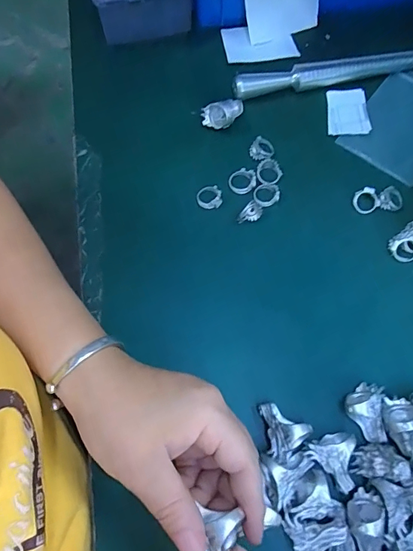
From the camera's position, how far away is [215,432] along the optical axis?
21.0 cm

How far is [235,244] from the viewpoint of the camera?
34.5cm

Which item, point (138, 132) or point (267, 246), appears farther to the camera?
point (138, 132)

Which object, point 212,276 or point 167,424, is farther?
point 212,276

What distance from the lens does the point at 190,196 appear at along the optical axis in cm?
35.9

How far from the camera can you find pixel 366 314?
12.81 inches

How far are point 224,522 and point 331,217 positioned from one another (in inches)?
9.94

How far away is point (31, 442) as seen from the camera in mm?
198

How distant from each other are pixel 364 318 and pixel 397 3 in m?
0.323

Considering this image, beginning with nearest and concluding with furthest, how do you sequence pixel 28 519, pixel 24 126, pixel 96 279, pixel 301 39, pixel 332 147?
pixel 28 519, pixel 96 279, pixel 332 147, pixel 301 39, pixel 24 126

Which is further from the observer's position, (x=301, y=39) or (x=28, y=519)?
(x=301, y=39)

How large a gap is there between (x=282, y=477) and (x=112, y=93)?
36.7 cm

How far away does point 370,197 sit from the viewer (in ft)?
1.158

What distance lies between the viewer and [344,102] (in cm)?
38.8

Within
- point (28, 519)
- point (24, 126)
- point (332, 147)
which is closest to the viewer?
point (28, 519)

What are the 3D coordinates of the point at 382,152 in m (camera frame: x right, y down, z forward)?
(0.162, -0.113, 0.373)

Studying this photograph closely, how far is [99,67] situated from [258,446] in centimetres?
38.4

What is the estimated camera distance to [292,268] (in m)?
0.341

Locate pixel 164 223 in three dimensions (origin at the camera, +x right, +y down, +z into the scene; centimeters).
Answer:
(-3.6, -4.6, 35.5)

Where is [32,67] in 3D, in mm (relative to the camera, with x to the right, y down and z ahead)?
(-593, -707, 1382)

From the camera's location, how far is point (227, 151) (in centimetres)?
36.9

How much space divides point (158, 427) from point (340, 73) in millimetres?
358

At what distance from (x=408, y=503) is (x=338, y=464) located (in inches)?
1.85
